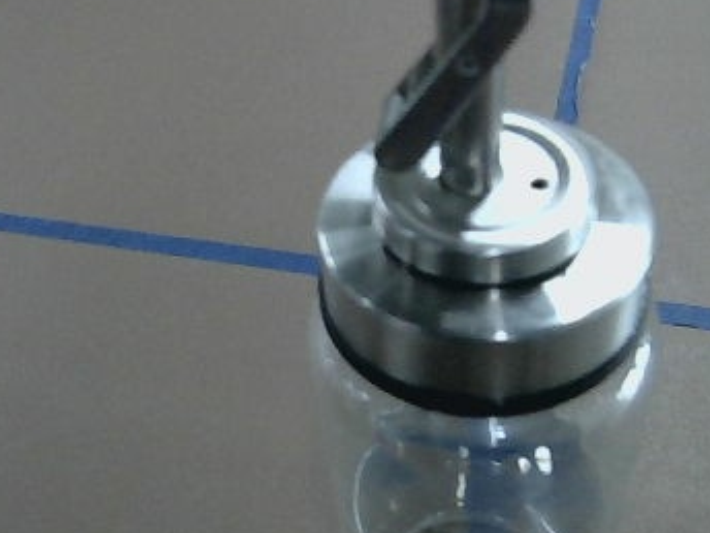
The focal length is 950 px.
Query: Between the spot at (184, 104) and the spot at (36, 333), what's closest to the camera? Use a full sentence.
Result: Of the spot at (36, 333) and the spot at (184, 104), the one nearer the lens is the spot at (36, 333).
Query: Which object, the spot at (27, 358) or the spot at (543, 358), has more distance to the camera? Use a full sentence.
Result: Depth comparison of the spot at (27, 358) and the spot at (543, 358): the farther is the spot at (27, 358).
Query: Check whether the spot at (358, 112) lies at a greater depth than the spot at (199, 271).
Result: yep
Query: Let me know the depth of the spot at (271, 387). Answer in centimeters. Use a full sentence.
Result: In this image, the depth of the spot at (271, 387) is roughly 33.1 centimetres.
Query: How far does the spot at (27, 358) sit from the spot at (184, 104)? Answer in centimeters. Use a full sentence.
Result: The estimated distance from the spot at (27, 358) to the spot at (184, 104) is 15.1 centimetres.
Query: Any idea how far the spot at (543, 358) is from the spot at (358, 112)? Answer in centimeters. Use a full sentence.
Result: The actual distance between the spot at (543, 358) and the spot at (358, 112) is close to 30.8 centimetres.
